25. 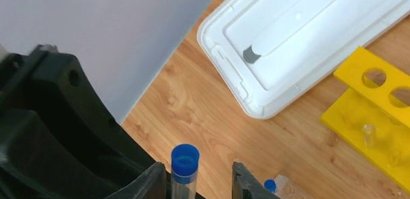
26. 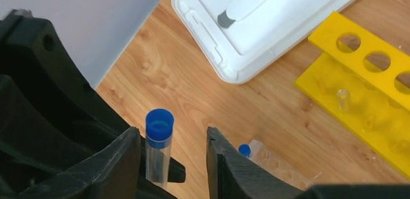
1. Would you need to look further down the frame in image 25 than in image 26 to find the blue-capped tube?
yes
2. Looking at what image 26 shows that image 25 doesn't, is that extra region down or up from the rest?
down
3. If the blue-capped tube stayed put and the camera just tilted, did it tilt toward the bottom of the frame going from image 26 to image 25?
no
